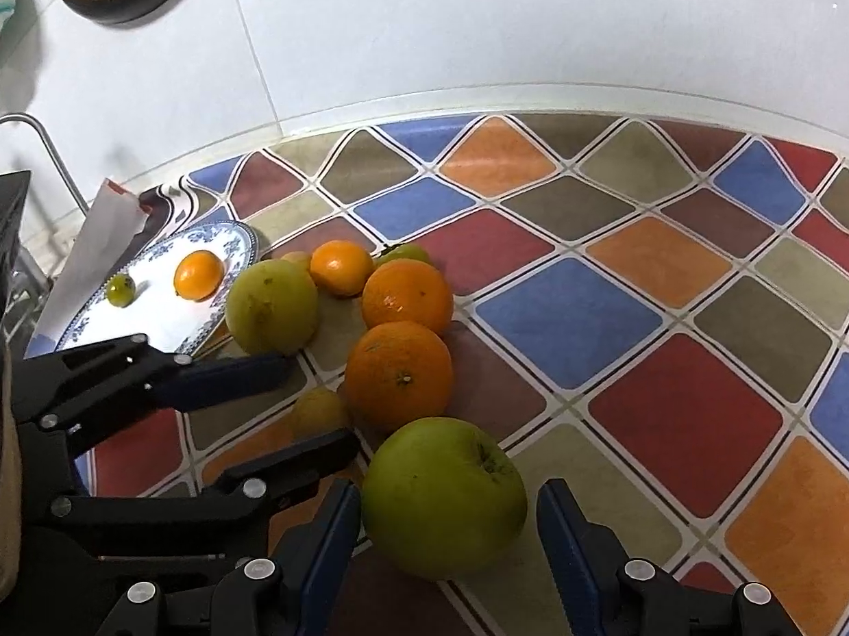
Of the small orange fruit located at (201, 269) and the large green apple, which lies nearer to the camera? Answer in a sentence.

In the depth comparison of the small orange fruit located at (201, 269) and the large green apple, the closer one is the large green apple.

How wide is the large green apple from the gripper's point of view? Answer in a sentence.

The real-world width of the large green apple is close to 4.5 centimetres.

Between the large green apple located at (444, 498) and the small orange fruit located at (201, 269), what's the distance? Answer in a sentence.

The large green apple located at (444, 498) and the small orange fruit located at (201, 269) are 23.6 centimetres apart.

